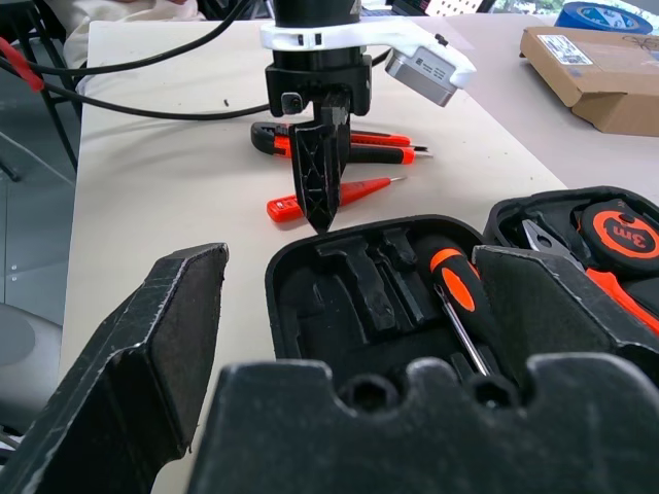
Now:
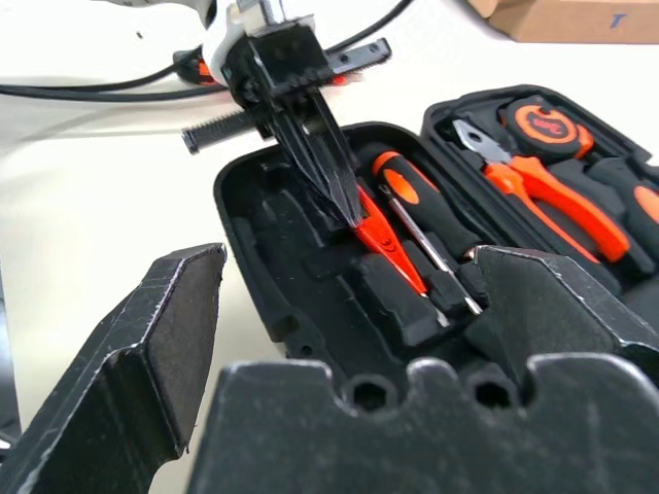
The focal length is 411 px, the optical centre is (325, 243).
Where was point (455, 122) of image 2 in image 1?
[524, 222]
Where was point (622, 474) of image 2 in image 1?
on the gripper
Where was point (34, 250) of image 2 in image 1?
[96, 307]
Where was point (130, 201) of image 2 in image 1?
hidden
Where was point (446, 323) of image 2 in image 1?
hidden
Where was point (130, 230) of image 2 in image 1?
hidden
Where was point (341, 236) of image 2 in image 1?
[387, 335]
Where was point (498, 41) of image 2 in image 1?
[582, 132]
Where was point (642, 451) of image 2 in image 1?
on the gripper
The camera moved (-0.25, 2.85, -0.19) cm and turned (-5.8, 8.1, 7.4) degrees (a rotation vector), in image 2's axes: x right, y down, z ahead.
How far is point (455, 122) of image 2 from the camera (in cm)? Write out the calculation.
Same point in image 1: (524, 222)
Lens distortion: small
With the camera's turn undone = (524, 222) rotated by (5.8, -8.1, -7.4) degrees = (452, 161)
Shift in y = 161 − 122 = 39 px
Pixels from centre = 161 − 243 = -82 px
Depth = (focal length × move down − pixels from centre × move ahead) / shift = (411 × 2.85 − (-82) × (-0.19)) / 39 = (1171.35 − 15.58) / 39 = 1155.77 / 39 = 29.6 cm
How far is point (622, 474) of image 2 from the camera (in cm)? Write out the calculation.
Same point in image 1: it moves with the camera, so can't triangulate
Depth by eye ≈ 4.1 cm
